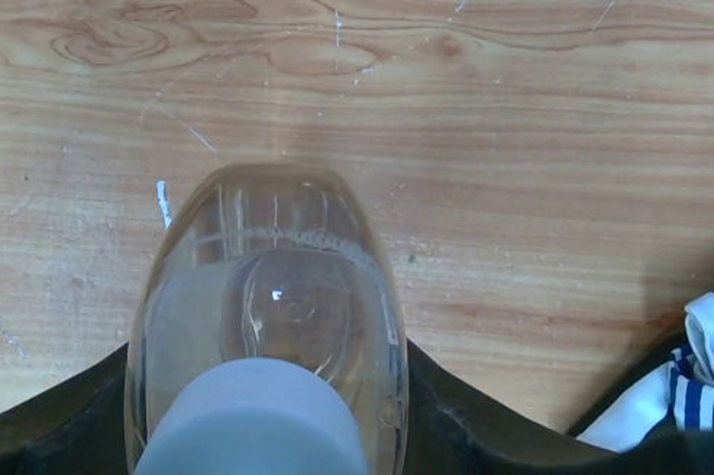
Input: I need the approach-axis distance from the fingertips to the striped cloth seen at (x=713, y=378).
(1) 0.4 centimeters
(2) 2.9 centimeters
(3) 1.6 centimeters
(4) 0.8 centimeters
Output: (2)
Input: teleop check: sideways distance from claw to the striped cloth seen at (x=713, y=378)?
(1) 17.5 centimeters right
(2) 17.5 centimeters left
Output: (1)
